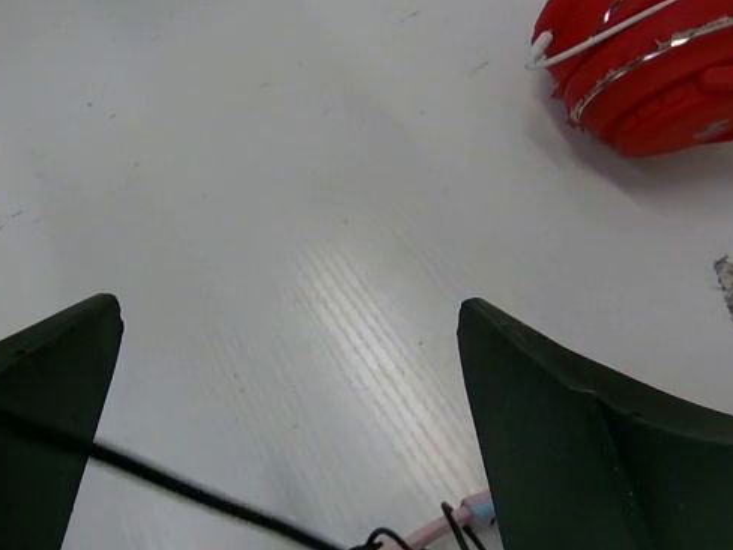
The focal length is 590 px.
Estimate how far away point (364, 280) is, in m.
0.30
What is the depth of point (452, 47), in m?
0.36
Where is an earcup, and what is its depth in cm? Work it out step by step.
Location: (675, 102)
Opposite edges: (662, 11), (692, 144)
Apparent size = √((692 − 662)² + (144 − 11)²) = 136 px
Real size ≈ 6.1 cm
Depth = focal length × real size / apparent size = 590 × 6.1 / 136 = 26.5 cm
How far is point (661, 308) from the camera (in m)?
0.26
